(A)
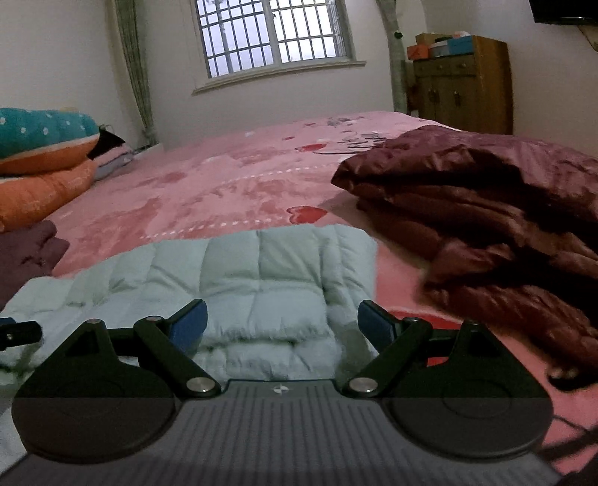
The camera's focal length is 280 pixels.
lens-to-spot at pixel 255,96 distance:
214 centimetres
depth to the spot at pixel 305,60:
207 centimetres
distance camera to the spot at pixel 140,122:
203 centimetres
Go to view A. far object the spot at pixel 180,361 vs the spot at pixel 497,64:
the spot at pixel 497,64
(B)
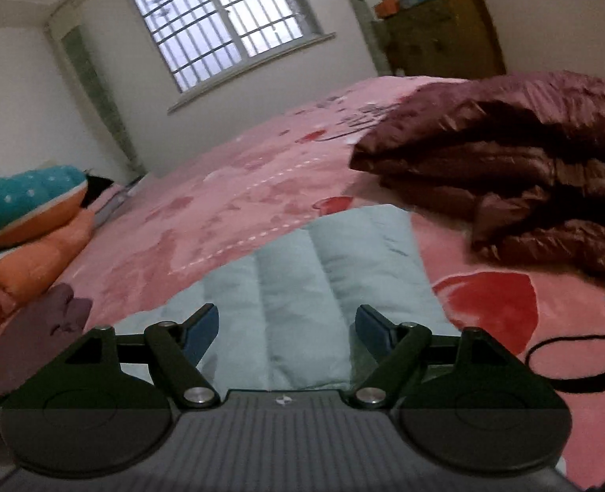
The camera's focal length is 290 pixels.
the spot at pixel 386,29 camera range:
182 centimetres
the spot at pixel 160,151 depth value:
230 centimetres
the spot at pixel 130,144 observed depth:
217 centimetres
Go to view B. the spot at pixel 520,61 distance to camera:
109 centimetres
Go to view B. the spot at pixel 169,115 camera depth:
217 centimetres
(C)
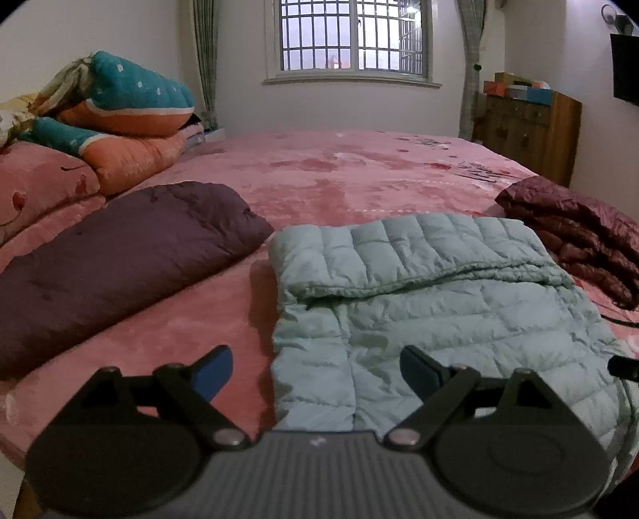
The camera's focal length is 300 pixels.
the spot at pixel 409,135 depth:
139 centimetres
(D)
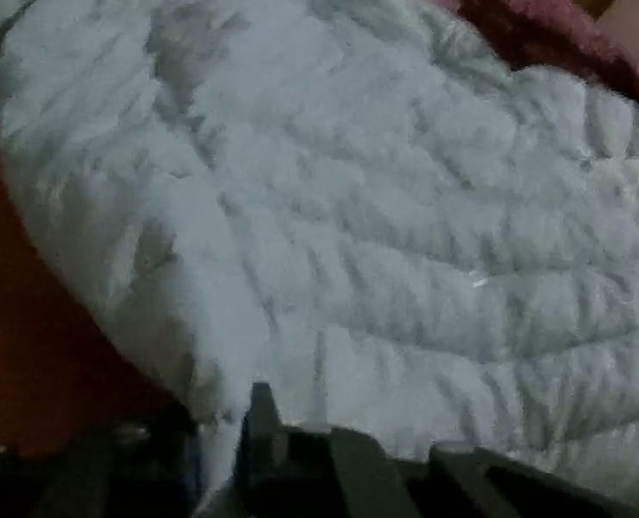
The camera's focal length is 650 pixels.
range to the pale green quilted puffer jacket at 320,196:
25 centimetres
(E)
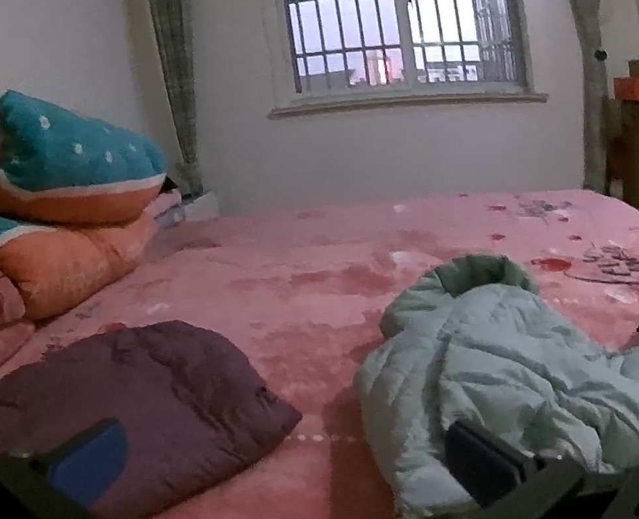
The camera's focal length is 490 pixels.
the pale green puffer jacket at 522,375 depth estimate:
39 centimetres
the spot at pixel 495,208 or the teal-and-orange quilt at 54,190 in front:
the teal-and-orange quilt at 54,190
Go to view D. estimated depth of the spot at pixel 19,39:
22 centimetres
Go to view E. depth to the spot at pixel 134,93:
236 centimetres
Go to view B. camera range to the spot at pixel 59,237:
89 centimetres
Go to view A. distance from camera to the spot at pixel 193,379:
6 centimetres
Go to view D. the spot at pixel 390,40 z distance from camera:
42 centimetres
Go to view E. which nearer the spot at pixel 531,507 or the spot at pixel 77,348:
the spot at pixel 531,507
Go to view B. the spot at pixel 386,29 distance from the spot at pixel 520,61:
114 centimetres
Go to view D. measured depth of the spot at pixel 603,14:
204 centimetres
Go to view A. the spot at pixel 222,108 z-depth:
216 centimetres
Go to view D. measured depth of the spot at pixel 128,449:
10 centimetres
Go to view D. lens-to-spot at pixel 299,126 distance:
28 centimetres
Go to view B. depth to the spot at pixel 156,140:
225 centimetres
